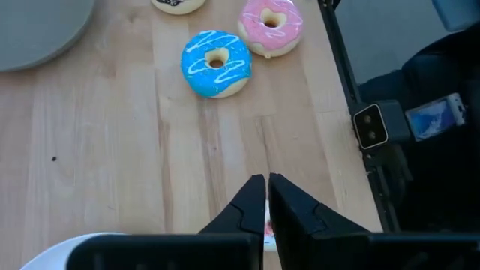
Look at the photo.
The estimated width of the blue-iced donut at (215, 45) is 79 millimetres.
